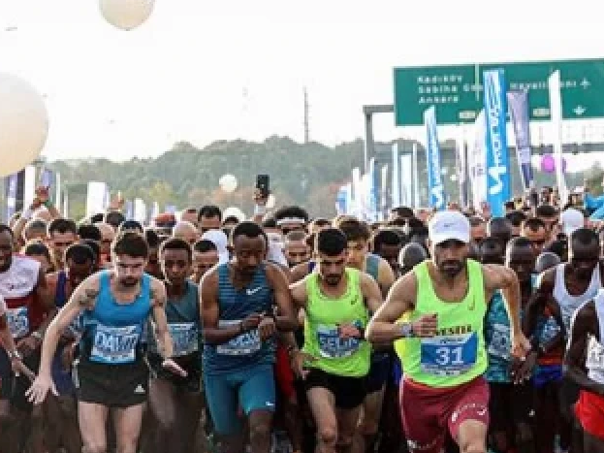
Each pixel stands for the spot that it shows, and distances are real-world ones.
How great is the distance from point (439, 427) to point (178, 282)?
2460 mm

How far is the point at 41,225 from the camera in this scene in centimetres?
1411

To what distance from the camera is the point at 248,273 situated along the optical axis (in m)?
10.5

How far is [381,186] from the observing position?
6427cm

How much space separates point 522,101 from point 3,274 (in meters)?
20.4

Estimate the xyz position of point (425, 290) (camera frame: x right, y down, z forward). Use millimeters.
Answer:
(698, 364, 9164)

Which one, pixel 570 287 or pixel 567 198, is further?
pixel 567 198

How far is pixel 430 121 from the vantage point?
3454 centimetres

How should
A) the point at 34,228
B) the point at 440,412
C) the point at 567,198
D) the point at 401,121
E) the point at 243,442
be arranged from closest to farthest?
the point at 440,412 < the point at 243,442 < the point at 34,228 < the point at 567,198 < the point at 401,121

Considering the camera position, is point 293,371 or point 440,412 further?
point 293,371

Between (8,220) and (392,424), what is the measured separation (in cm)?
1162

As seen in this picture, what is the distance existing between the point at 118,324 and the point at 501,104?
1667 cm

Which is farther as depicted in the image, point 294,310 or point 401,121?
point 401,121

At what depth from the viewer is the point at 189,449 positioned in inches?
463

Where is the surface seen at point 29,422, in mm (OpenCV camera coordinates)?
(-2174, 1564, 12680)

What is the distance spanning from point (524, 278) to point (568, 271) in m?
0.68

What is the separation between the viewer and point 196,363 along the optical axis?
11.3 m

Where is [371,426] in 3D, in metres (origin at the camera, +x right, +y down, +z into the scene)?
(0.51, 1.45, 11.66)

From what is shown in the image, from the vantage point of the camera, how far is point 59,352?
40.8 feet

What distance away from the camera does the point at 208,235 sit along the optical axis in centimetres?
1336

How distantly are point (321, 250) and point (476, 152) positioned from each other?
16610 mm

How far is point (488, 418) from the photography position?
9.08 m

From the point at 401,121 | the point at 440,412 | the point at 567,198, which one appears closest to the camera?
the point at 440,412
